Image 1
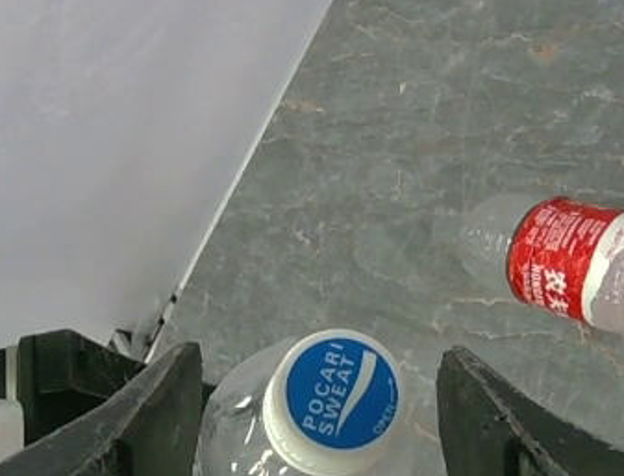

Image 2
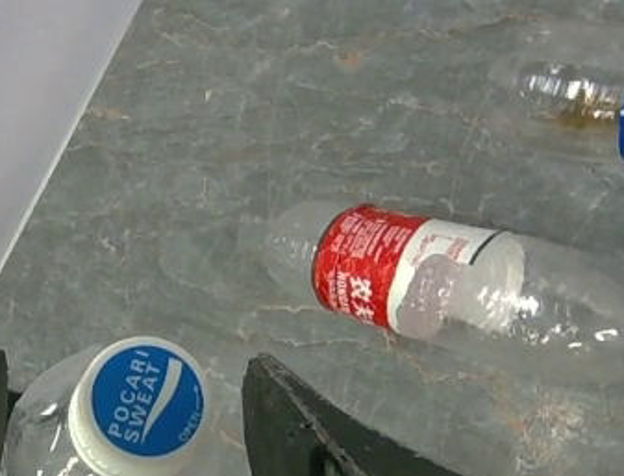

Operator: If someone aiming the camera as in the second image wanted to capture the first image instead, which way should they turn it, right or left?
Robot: left
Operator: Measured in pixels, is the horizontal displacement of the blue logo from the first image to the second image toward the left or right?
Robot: left
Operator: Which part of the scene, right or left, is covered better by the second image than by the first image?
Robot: right
